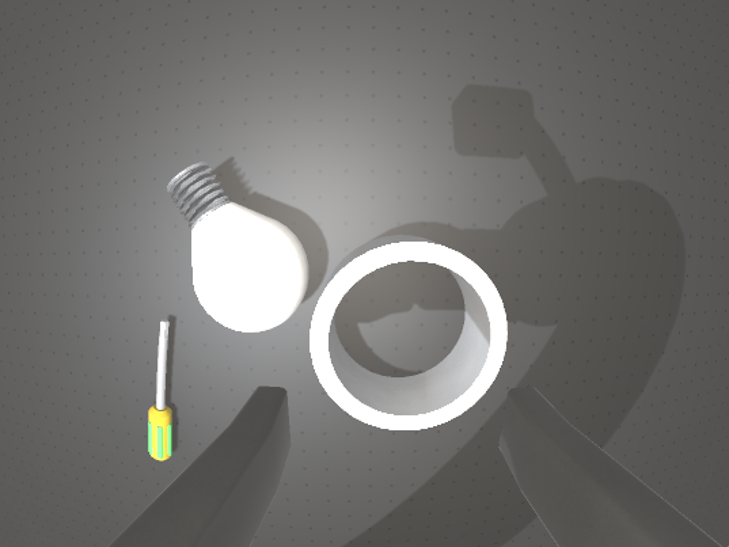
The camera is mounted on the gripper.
### So how far away from us is the screwdriver at (160, 411) in this picture in millimeters? A rough figure will do.
224

### Say whether the point at (517, 152) sits closer to the lens than the bulb at (239, 255) does.
no

### Could you figure out which of the point at (65, 530) and the point at (718, 135) is farther away?
point at (65, 530)

### Is the point at (532, 3) located more distant from the camera compared to the point at (699, 463)?
no

### how far away is the point at (612, 303) from the camera in this shot
(in millimeters) A rough figure will do.
231

### How far is the point at (437, 27) from where the picture was taken in millimeters? A rough figure will do.
203

